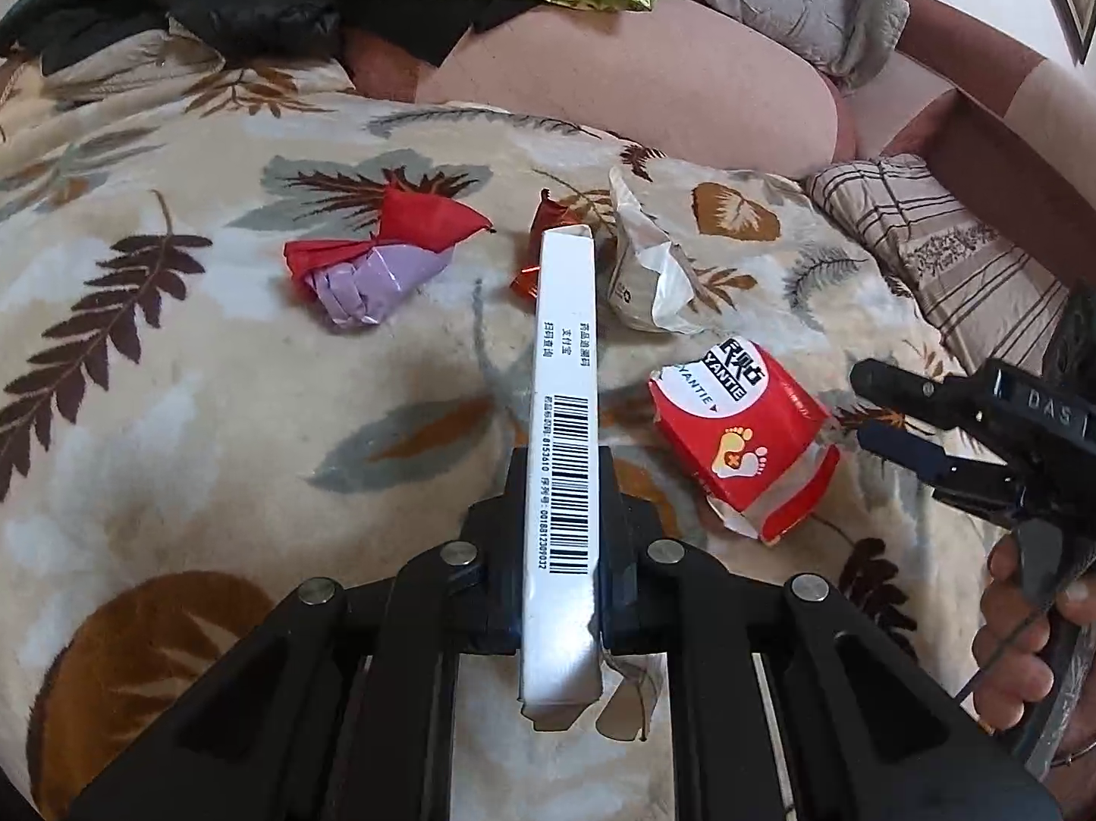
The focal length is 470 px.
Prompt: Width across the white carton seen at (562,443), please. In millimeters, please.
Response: 14 mm.

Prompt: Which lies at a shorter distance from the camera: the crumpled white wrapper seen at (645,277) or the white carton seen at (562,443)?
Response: The white carton.

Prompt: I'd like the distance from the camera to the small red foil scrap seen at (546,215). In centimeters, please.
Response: 23.3 cm.

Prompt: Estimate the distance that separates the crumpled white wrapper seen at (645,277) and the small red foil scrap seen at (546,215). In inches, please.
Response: 2.4 in.

